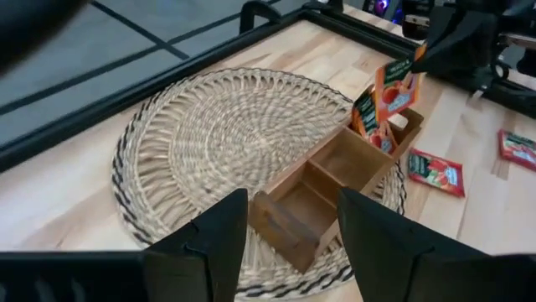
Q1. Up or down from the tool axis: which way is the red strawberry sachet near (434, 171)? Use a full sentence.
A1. In the gripper frame, the vertical direction toward the red strawberry sachet near (434, 171) is down.

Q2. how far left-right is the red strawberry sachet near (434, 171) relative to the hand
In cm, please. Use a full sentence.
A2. In the left-right direction, the red strawberry sachet near (434, 171) is displaced from the claw by 21.9 cm to the right.

